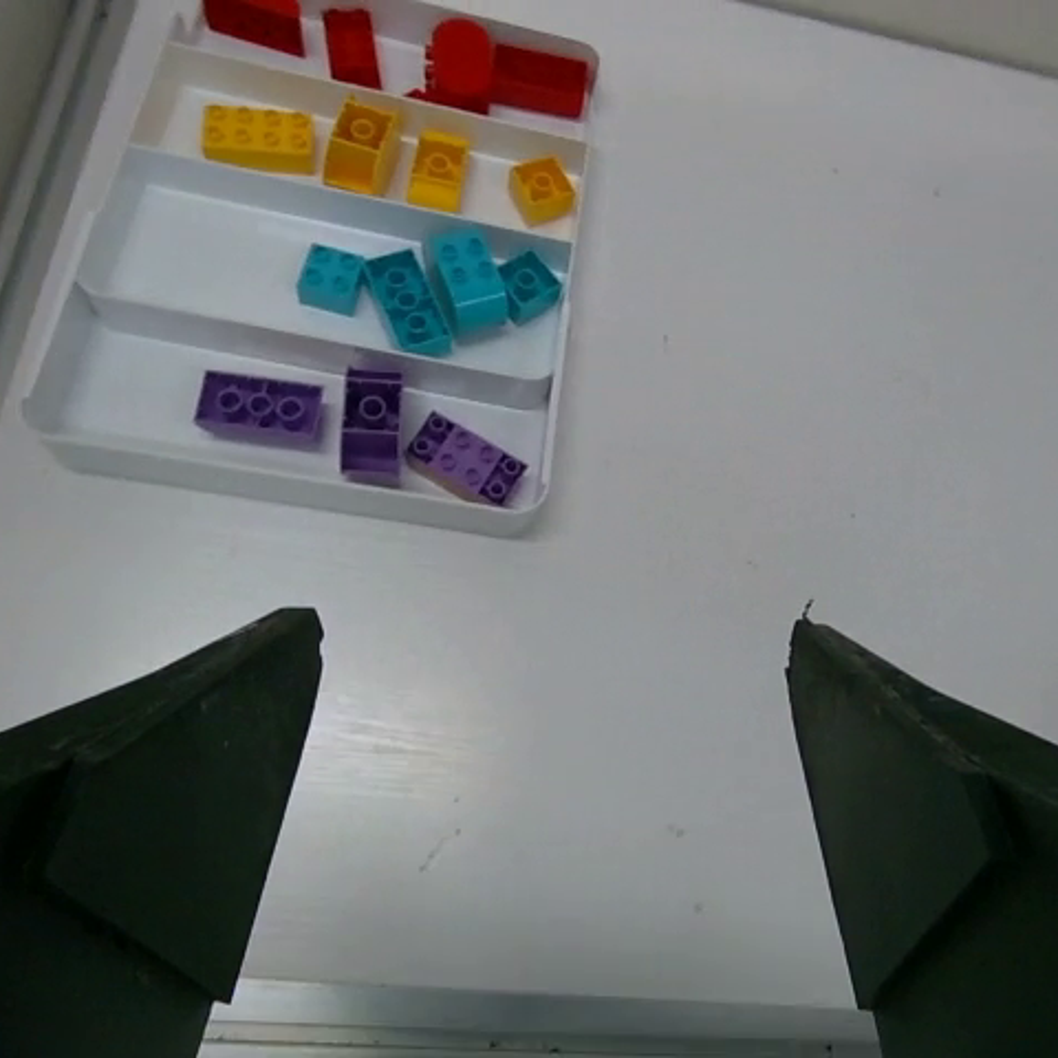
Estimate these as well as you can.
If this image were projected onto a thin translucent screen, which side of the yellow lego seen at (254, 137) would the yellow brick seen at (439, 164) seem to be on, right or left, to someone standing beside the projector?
Right

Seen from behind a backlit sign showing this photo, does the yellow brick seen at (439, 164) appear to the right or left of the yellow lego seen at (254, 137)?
Left

